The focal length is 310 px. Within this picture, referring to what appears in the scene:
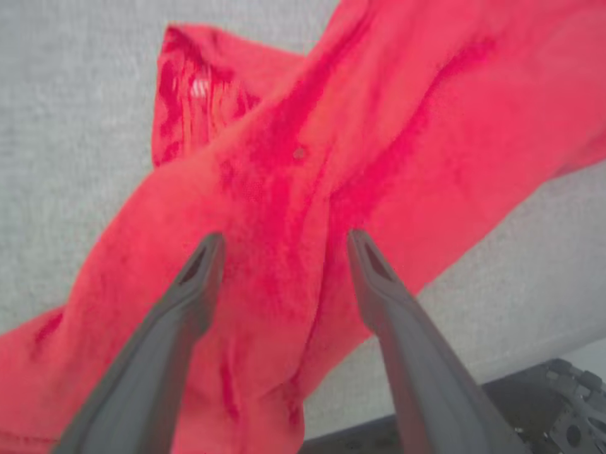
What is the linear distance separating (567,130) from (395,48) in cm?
11.5

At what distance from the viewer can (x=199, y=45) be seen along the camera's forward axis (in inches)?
5.34

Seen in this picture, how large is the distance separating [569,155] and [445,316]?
0.120m

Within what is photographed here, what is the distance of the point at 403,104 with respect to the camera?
15.1 cm

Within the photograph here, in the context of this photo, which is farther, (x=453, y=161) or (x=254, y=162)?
(x=453, y=161)

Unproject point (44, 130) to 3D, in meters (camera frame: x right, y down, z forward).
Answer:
(-0.114, -0.042, 0.130)

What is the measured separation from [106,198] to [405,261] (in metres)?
0.144

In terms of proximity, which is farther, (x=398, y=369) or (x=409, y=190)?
(x=409, y=190)

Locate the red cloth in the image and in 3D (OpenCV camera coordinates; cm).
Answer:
[303, 158], at (0.0, -3.3, 14.5)

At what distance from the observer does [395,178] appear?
0.156 metres

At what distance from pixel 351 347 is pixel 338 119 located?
11.1 centimetres

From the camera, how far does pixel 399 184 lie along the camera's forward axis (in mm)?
156

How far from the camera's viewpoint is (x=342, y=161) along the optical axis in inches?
5.67

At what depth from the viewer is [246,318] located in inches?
5.38

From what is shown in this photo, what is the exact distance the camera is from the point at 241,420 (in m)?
0.134

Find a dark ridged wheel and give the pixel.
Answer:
[593,404]

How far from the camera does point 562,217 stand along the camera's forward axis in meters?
0.189

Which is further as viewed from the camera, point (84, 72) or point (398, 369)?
point (84, 72)

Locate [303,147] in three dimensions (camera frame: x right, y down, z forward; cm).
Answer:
(0.0, -3.8, 14.5)
